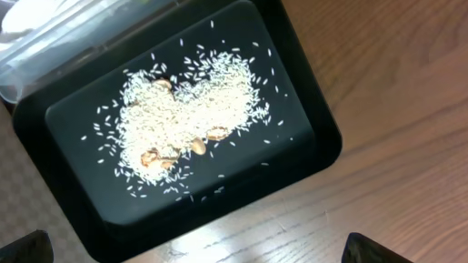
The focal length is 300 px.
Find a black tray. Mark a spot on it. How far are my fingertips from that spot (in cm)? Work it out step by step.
Where the fingertips would meet: at (192, 258), depth: about 9.5 cm
Black tray: at (122, 224), depth: about 33.4 cm
Forward = object depth - fingertip depth = 33.4 - 9.5 = 23.9 cm
Right of the fingertips: about -8.1 cm
Down from the fingertips: about 5.0 cm
Distance = sqrt(forward^2 + right^2 + down^2) = sqrt(23.9^2 + (-8.1)^2 + 5.0^2) = 25.7 cm
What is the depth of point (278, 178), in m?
0.303
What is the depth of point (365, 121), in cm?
29.9
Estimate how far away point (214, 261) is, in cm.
33.7
